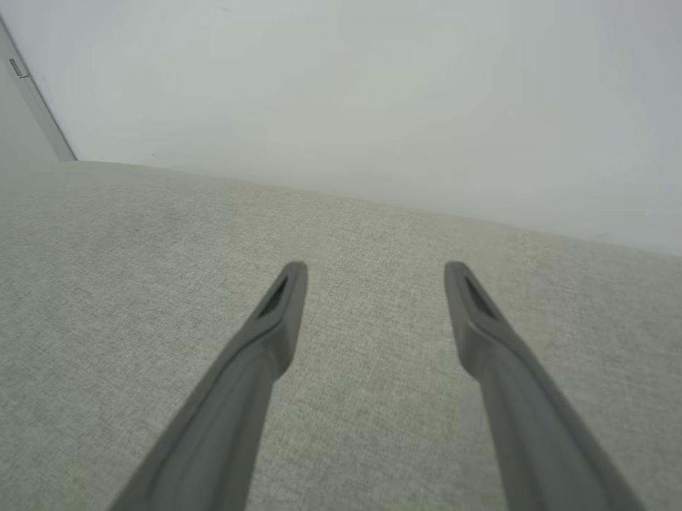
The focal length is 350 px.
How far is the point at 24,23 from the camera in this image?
65.6 cm

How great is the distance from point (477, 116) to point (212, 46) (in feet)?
1.26

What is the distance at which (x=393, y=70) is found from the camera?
40.9 centimetres

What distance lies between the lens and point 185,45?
52.2 cm

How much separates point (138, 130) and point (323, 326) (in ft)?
2.21

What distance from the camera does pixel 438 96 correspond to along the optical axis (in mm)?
402

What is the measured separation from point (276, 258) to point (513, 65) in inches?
12.62

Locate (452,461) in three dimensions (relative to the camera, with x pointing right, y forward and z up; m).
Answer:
(0.044, 0.134, -0.081)

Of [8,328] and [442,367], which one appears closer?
[442,367]

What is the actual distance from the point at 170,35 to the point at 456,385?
2.017ft

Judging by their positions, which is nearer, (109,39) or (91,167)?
(91,167)

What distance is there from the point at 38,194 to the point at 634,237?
2.275 ft

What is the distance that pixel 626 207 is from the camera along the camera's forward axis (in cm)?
37.2

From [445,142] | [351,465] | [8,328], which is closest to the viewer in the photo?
[351,465]

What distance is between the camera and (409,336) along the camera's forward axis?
18.5 centimetres

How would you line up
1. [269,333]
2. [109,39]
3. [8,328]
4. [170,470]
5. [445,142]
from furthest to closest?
[109,39] > [445,142] > [8,328] > [269,333] > [170,470]

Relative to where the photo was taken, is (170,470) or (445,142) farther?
(445,142)

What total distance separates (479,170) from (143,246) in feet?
1.23

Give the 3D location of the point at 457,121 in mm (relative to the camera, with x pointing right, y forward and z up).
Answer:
(140, 407, 162)

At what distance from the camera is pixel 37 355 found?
0.658ft

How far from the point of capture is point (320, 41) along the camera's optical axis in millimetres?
429

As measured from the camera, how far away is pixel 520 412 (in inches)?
2.45

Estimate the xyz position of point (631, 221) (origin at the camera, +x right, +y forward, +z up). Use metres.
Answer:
(0.342, 0.377, 0.041)
